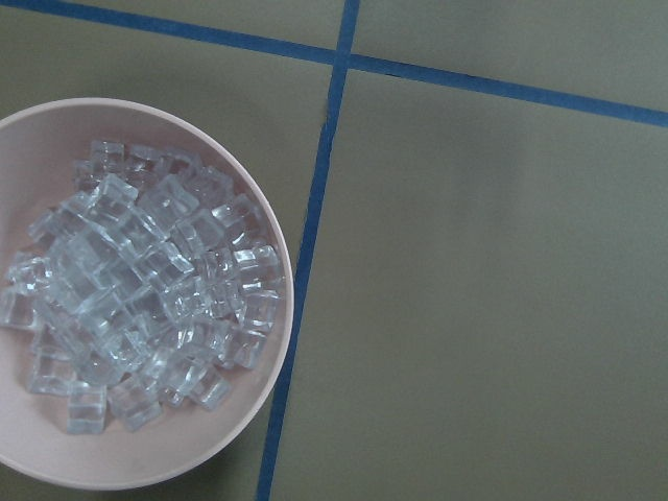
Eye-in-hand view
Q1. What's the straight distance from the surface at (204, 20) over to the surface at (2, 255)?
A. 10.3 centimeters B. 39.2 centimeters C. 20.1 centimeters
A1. C.

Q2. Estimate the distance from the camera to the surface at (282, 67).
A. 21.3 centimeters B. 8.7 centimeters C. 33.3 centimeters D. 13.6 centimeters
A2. C.

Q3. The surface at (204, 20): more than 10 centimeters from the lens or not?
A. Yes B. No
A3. A.

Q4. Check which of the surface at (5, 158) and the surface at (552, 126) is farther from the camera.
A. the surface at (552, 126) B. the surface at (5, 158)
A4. A.

